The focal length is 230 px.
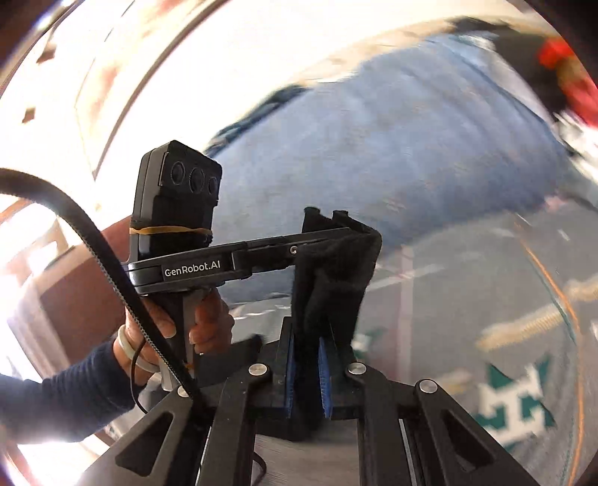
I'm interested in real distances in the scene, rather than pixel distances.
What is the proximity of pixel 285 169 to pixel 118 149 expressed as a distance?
1.317 meters

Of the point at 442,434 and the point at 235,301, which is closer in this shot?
the point at 442,434

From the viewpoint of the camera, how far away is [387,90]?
0.367 m

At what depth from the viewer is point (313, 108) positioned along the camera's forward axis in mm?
452

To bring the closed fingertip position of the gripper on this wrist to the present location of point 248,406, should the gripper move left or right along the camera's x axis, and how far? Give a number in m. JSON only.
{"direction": "left", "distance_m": 0.018}

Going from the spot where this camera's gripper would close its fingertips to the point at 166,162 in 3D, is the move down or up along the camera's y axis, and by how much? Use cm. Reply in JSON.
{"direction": "up", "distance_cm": 10.5}

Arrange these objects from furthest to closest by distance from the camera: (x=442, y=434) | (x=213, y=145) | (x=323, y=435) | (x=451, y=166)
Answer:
1. (x=213, y=145)
2. (x=451, y=166)
3. (x=323, y=435)
4. (x=442, y=434)

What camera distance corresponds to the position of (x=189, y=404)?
59 millimetres

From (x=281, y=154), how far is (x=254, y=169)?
0.084 metres

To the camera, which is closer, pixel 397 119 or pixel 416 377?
pixel 416 377

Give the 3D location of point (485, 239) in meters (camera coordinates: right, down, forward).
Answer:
(0.309, -0.044, 0.292)

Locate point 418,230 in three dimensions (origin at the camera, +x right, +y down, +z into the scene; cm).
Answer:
(23.4, -6.9, 41.1)

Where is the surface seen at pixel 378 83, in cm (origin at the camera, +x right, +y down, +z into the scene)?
(17.3, -40.2, 37.2)

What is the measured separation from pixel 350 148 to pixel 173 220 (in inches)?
16.14

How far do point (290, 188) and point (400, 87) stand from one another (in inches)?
13.90

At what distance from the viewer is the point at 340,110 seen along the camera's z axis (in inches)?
16.74

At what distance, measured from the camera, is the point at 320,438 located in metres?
0.184

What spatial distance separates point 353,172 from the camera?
0.443 meters

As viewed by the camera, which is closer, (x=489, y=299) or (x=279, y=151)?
(x=489, y=299)

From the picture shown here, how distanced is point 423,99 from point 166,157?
49.0 centimetres

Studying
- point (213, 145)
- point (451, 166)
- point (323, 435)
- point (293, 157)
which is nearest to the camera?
point (323, 435)

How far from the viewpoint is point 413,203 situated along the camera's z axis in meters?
0.399

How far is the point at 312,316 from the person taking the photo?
0.344 feet

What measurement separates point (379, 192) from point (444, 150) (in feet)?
0.547

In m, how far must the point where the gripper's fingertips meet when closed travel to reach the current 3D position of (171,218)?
0.117

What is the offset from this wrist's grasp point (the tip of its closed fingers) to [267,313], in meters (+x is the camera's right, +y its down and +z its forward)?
(-0.080, 0.077, 0.409)

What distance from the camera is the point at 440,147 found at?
0.347 meters
